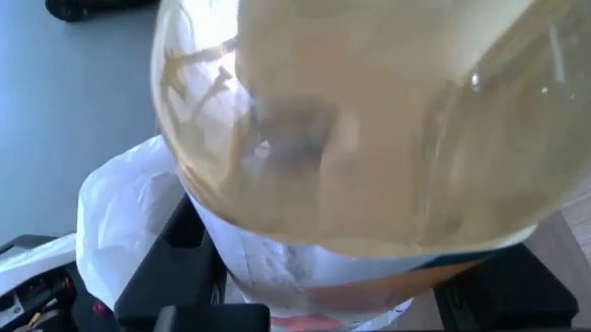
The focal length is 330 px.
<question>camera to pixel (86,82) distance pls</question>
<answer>126.2 cm</answer>
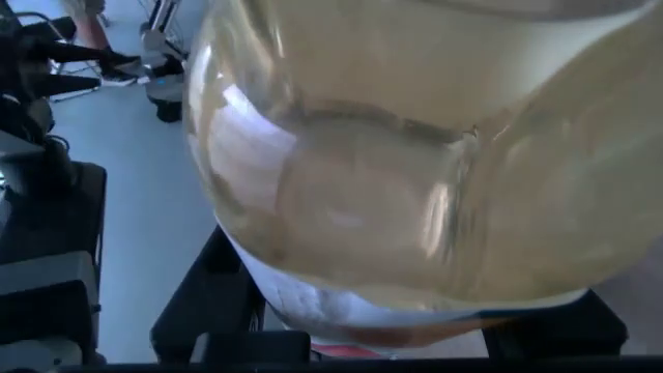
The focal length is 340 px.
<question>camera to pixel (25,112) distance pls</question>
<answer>46.6 cm</answer>
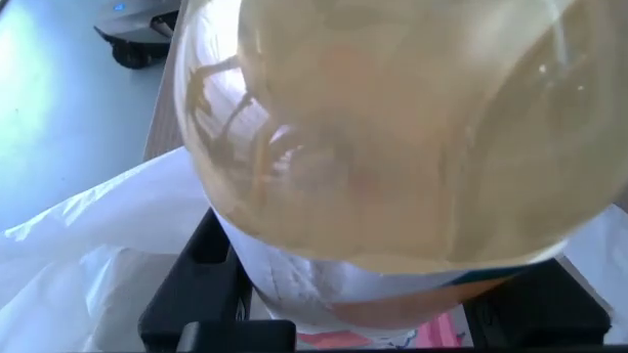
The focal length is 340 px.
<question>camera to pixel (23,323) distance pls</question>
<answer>19.7 cm</answer>
